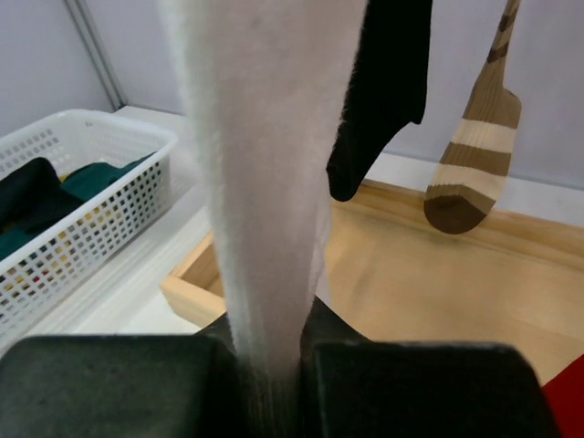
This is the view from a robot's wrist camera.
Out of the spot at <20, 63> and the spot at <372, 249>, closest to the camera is the spot at <372, 249>.
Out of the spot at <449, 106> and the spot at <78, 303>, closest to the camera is the spot at <78, 303>.
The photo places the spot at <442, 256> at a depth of 0.398 m.
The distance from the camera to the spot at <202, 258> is 0.375 m.
